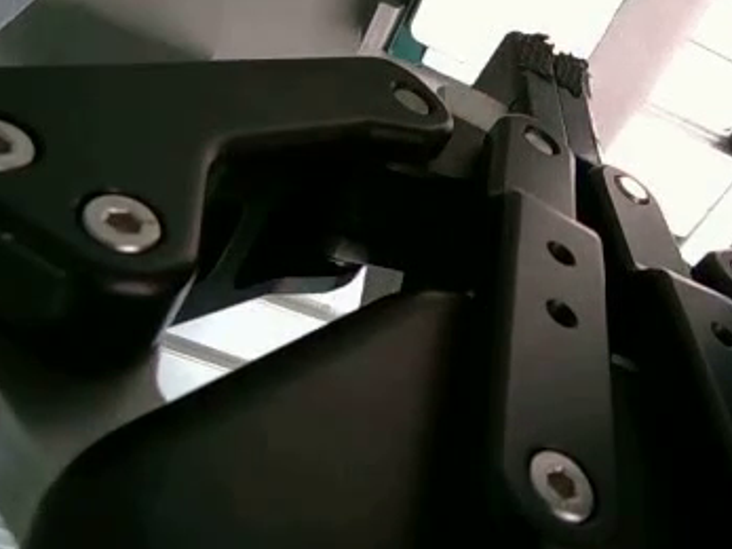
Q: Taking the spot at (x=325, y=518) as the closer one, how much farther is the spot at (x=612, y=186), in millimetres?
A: 57
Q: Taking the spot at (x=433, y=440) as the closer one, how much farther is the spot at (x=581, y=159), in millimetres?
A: 51
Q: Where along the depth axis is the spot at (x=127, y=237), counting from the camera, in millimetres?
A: 76
